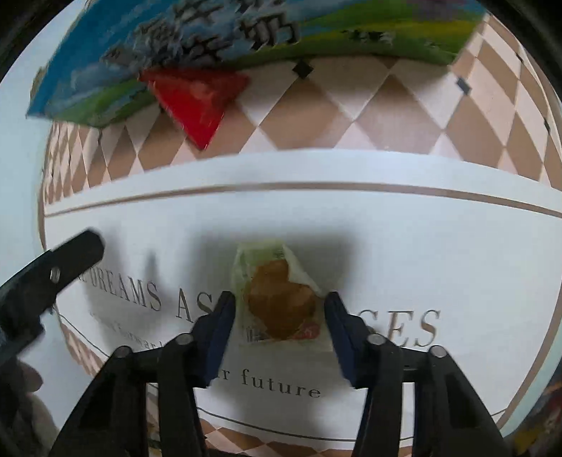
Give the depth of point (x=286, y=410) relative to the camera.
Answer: 150 mm.
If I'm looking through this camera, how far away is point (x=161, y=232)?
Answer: 170 mm.
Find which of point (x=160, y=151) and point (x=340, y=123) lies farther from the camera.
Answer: Point (x=160, y=151).
